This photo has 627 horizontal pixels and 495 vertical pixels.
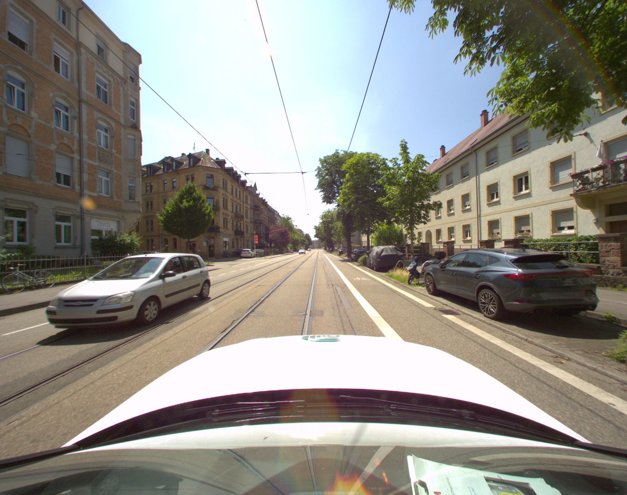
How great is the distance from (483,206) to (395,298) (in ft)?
61.8

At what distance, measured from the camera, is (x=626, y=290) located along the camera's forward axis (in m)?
6.50

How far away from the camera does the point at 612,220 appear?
11.6 meters

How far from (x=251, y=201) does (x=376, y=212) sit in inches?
1865

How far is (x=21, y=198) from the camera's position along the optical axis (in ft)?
45.1

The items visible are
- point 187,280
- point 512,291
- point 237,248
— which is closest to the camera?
point 512,291

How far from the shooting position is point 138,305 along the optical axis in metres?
5.03

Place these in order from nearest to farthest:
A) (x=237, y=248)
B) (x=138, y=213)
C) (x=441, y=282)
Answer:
(x=441, y=282), (x=138, y=213), (x=237, y=248)

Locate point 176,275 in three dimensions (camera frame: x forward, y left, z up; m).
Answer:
(5.97, 3.61, -0.75)

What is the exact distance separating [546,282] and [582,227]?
44.2 feet

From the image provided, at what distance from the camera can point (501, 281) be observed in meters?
4.86

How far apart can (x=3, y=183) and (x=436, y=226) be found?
118 ft

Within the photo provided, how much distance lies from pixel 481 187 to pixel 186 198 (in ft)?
97.7

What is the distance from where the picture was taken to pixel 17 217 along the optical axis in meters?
13.8

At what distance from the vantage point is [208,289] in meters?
7.73

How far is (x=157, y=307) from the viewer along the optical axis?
17.4ft

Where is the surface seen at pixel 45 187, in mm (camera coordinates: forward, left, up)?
(14957, 17386, 3669)

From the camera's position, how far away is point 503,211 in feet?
60.7

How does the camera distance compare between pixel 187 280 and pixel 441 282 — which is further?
pixel 441 282

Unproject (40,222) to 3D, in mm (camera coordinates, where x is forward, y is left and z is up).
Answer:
(14677, 17356, 1446)

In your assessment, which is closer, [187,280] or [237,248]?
[187,280]

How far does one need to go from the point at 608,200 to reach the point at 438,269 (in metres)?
12.1

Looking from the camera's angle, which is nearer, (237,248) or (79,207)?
(79,207)
